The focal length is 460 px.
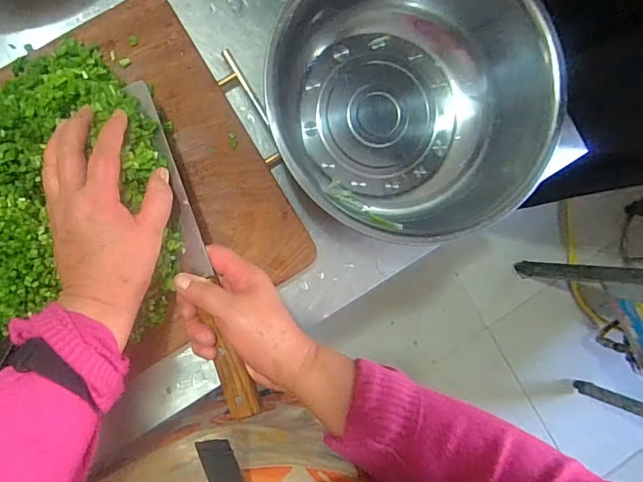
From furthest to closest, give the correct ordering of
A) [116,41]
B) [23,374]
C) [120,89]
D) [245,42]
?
[245,42], [116,41], [120,89], [23,374]

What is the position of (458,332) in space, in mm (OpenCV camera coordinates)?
(389, 269, 1447)

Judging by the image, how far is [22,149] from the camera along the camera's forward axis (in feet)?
1.220

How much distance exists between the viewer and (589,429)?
1.557 meters

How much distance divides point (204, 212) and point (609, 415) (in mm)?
1524

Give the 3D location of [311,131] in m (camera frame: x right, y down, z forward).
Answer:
(-0.014, -0.123, 0.521)

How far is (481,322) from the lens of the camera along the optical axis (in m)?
1.489

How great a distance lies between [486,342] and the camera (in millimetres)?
1482

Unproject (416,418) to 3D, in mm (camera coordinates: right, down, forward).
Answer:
(65, 128, 348)

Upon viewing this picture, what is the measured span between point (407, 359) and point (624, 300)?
52.8 cm

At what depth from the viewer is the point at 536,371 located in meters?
1.564

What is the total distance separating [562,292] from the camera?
149.0 cm

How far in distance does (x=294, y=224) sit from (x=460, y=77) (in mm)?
248

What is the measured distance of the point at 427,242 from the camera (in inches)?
18.02

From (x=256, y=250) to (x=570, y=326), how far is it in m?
1.349

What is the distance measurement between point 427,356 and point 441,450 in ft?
3.651

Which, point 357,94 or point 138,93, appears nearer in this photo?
point 138,93

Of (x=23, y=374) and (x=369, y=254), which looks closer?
(x=23, y=374)

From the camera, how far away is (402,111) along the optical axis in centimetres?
54.6

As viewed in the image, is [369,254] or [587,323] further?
[587,323]

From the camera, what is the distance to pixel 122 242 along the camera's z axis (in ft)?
1.107

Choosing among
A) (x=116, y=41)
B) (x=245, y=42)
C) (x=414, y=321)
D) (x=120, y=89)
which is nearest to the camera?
(x=120, y=89)

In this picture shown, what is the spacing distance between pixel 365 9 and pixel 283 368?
346mm
